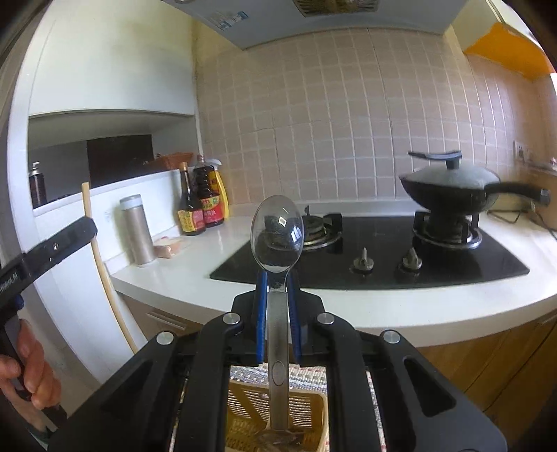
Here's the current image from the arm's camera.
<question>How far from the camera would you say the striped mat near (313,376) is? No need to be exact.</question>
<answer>About 11 inches</answer>
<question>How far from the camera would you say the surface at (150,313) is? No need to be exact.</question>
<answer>About 18 inches</answer>
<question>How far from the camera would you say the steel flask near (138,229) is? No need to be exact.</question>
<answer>About 20 inches</answer>
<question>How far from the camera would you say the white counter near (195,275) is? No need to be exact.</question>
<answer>About 18 inches</answer>
